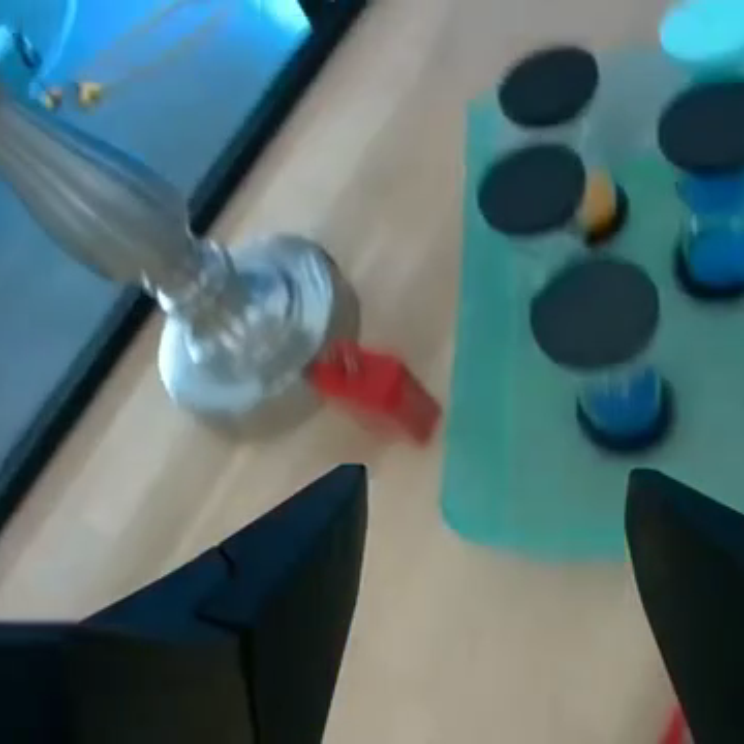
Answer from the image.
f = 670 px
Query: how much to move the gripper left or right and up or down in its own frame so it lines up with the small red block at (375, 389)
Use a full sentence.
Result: The sideways and vertical offset from the gripper's axis to the small red block at (375, 389) is 3.8 cm to the left and 5.9 cm down.
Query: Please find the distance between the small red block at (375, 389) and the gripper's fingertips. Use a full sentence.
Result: The straight-line distance between the gripper tips and the small red block at (375, 389) is 21.5 cm.
